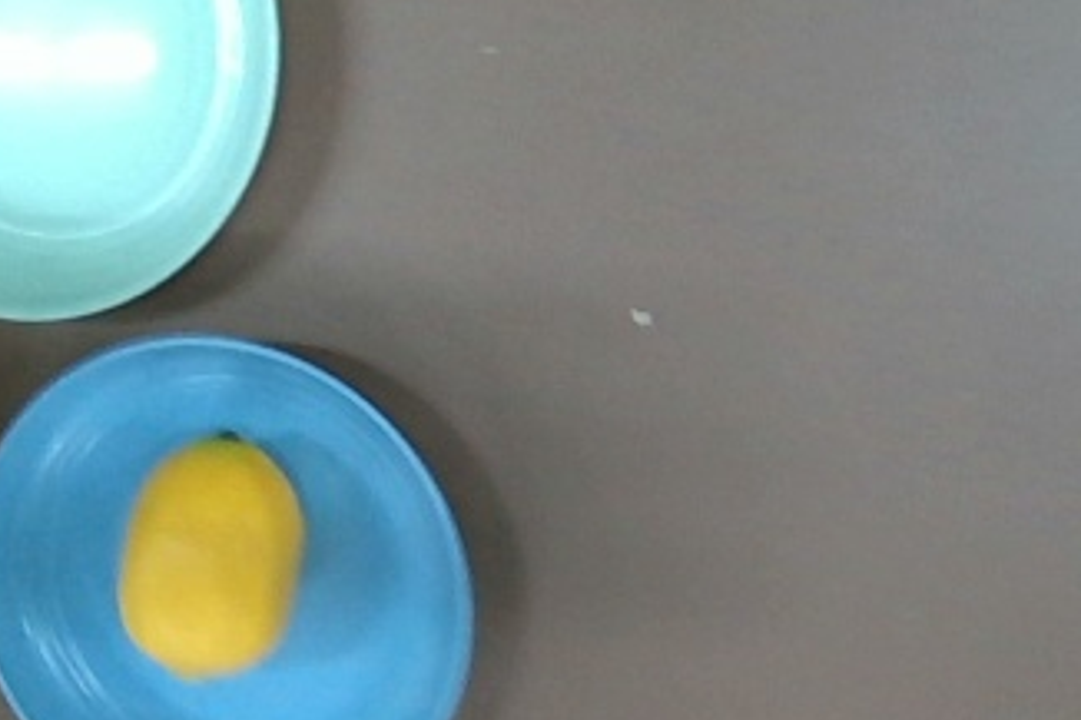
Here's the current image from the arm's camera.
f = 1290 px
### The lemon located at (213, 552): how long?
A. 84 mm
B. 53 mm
A

